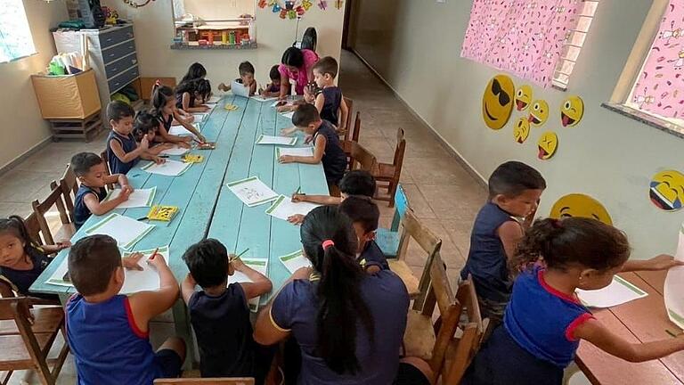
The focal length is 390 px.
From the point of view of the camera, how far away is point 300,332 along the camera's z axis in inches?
46.1

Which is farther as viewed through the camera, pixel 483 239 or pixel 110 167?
pixel 110 167

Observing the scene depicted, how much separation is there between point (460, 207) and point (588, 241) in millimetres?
2454

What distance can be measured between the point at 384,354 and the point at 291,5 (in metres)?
5.15

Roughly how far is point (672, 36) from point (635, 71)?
0.29 m

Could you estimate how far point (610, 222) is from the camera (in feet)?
8.29

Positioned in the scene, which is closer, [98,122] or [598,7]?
[598,7]

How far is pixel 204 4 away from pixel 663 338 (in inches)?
276

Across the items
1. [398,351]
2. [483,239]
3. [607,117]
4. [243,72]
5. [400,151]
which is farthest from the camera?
[243,72]

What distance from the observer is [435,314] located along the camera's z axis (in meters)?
2.35

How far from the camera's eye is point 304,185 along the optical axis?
2258 mm

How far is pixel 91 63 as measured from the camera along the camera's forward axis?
4.55 metres

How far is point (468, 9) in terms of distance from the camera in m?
4.33

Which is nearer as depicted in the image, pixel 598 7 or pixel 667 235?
pixel 667 235

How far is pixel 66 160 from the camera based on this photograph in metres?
3.97

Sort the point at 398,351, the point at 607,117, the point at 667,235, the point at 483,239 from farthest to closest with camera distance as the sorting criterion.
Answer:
the point at 607,117
the point at 667,235
the point at 483,239
the point at 398,351

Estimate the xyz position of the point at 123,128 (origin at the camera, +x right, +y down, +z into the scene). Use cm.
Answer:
(-143, -42, 253)

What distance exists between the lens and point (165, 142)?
277cm

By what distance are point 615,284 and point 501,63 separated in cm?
257

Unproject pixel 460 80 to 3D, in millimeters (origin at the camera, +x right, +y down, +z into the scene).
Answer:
(1416, -1331, 4602)

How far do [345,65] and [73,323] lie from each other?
8961mm

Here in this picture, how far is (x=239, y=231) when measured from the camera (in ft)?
5.95

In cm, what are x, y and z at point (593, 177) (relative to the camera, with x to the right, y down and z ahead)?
(175, -10, 269)
